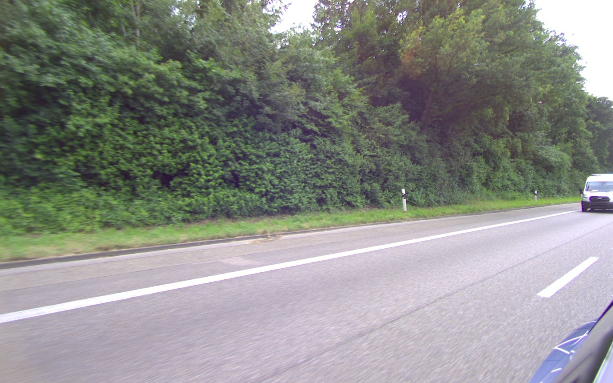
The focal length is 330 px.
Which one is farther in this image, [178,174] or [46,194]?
[178,174]

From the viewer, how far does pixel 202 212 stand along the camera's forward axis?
10.8m

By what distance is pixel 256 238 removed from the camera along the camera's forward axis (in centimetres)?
924

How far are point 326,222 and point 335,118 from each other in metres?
5.73

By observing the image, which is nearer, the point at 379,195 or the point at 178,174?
the point at 178,174

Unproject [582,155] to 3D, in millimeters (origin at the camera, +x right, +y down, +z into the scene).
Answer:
(39623, -5038, 48255)

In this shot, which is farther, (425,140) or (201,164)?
(425,140)

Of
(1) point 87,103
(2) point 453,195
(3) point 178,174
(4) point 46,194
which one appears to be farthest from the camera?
(2) point 453,195

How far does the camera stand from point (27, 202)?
328 inches

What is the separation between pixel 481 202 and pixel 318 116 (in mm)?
16006

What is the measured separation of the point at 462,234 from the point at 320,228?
4511 millimetres

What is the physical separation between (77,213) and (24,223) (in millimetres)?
1075

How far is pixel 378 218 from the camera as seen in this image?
13.4 metres

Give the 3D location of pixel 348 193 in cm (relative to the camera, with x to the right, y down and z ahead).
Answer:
(210, 9, 1654)

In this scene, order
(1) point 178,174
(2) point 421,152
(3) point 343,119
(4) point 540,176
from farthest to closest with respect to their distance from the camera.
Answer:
(4) point 540,176
(2) point 421,152
(3) point 343,119
(1) point 178,174

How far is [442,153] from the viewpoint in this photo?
83.0 feet

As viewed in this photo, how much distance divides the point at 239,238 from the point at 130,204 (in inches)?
145

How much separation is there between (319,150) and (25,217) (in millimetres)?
10134

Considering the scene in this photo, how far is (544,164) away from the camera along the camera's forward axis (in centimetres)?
3840

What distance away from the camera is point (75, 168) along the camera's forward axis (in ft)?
30.5

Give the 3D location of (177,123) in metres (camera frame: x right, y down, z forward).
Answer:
(-4.27, -2.17, 10.86)

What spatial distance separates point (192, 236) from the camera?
27.4 ft

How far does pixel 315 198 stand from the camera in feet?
50.3
